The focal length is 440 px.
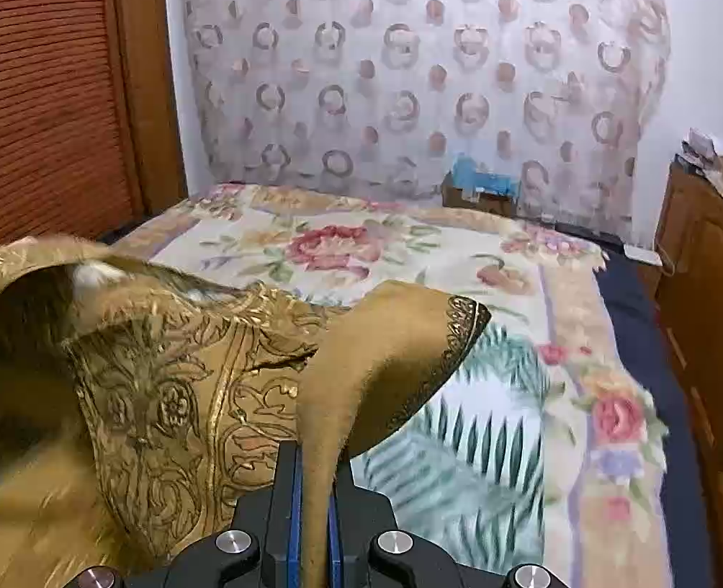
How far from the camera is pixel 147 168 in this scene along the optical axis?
4.457 ft

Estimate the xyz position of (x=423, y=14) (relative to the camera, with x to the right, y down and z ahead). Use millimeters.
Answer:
(296, -1211, 1659)

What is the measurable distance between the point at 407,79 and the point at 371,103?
201mm

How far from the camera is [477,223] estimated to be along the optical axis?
1.330m

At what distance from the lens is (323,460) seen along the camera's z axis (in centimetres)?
10.1

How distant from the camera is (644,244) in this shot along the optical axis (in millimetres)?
1808

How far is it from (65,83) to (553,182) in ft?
6.120

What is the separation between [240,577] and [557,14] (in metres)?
2.072

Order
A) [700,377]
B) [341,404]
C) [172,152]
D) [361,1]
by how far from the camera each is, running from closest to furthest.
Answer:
[341,404], [700,377], [361,1], [172,152]

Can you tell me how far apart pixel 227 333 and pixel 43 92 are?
121.7cm

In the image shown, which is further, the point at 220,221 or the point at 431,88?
the point at 431,88

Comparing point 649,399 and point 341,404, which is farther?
point 649,399

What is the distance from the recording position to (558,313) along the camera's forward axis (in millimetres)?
916

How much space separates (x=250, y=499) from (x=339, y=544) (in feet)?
0.072

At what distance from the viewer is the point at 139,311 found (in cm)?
13.8

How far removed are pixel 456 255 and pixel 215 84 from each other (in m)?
1.614

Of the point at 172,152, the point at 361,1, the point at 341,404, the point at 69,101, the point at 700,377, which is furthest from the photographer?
the point at 172,152

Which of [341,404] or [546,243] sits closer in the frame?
[341,404]

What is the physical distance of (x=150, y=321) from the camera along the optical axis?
0.136m

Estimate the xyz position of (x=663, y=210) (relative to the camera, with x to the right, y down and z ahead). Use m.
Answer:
(1.405, -0.421, 1.713)

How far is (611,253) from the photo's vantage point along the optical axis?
1.242 meters

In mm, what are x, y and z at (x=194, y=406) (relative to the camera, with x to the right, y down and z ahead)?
(-49, 32, 122)

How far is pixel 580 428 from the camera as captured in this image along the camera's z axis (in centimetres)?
61.4
